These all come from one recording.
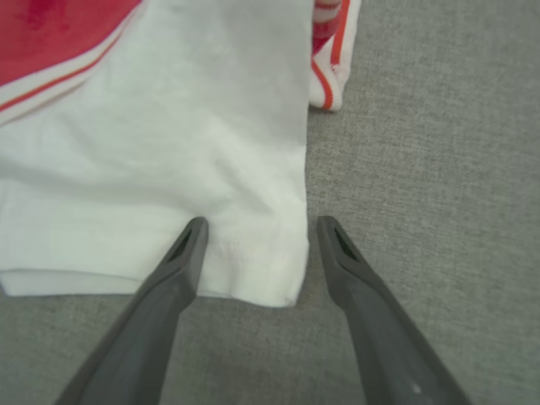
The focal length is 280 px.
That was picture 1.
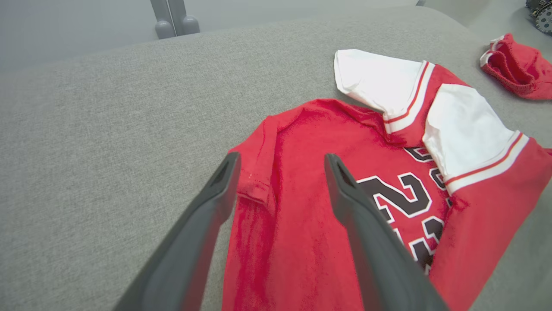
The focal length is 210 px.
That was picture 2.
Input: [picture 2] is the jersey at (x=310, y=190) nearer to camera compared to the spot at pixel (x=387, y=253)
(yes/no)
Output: no
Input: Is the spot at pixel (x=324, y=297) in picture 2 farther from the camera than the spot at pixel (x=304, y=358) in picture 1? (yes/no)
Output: yes
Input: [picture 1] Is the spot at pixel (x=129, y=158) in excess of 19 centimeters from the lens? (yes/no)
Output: no
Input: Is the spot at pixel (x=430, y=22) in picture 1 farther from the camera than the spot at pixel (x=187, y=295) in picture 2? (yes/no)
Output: yes
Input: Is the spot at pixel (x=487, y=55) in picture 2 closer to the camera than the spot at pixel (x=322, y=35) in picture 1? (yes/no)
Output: no
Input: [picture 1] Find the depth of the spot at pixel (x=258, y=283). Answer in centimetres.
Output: 9.3 centimeters
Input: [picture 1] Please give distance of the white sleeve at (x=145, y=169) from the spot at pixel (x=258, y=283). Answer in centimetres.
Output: 5.4 centimeters
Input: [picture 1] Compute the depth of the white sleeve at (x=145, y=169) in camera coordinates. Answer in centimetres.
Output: 9.2 centimeters
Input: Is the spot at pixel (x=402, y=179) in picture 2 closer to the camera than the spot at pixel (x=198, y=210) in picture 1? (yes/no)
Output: no
